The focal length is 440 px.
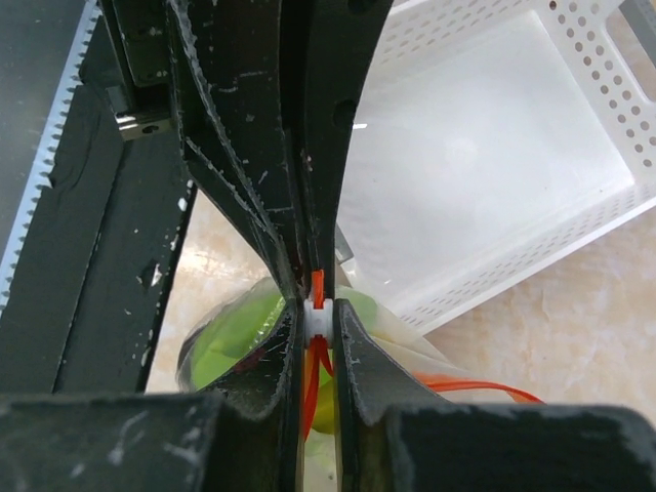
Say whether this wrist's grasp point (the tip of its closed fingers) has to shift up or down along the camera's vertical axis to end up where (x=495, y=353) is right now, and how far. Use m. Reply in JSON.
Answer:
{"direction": "down", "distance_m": 0.068}

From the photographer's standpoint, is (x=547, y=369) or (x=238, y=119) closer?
(x=238, y=119)

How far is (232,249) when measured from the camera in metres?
0.367

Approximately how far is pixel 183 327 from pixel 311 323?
0.826ft

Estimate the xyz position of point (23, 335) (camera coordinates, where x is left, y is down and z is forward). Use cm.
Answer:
(23.6, 6.9, 34.2)

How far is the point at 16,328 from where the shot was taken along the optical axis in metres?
0.343

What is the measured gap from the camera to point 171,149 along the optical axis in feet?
1.223

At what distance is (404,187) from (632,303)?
225 millimetres

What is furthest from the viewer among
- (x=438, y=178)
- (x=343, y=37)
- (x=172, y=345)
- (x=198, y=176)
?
(x=438, y=178)

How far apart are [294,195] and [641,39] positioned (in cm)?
35.7

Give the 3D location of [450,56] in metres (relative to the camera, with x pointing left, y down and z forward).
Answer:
(-0.111, -0.172, 0.400)

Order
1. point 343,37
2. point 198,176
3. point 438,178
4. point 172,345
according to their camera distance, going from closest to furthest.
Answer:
point 343,37
point 198,176
point 172,345
point 438,178

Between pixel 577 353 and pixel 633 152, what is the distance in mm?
184

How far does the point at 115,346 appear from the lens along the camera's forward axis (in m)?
0.349

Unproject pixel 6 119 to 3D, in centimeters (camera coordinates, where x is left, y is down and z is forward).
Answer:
(26.5, -10.4, 36.5)

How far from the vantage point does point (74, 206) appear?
358 mm

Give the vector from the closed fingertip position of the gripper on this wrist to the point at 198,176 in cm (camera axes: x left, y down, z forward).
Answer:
(4.6, -4.7, 1.6)

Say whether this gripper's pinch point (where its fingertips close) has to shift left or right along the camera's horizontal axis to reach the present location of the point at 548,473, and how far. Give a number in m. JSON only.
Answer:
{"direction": "right", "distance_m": 0.017}

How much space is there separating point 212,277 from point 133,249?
6.7 centimetres

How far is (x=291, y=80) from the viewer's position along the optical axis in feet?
0.369

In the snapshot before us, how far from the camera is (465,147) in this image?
0.390 meters

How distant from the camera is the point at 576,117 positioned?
40.0 centimetres

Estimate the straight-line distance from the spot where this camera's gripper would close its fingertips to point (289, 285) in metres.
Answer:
0.014

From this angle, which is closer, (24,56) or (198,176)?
(198,176)

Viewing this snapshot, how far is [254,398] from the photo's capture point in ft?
0.237

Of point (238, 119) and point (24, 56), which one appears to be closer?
point (238, 119)

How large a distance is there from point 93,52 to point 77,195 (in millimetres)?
125
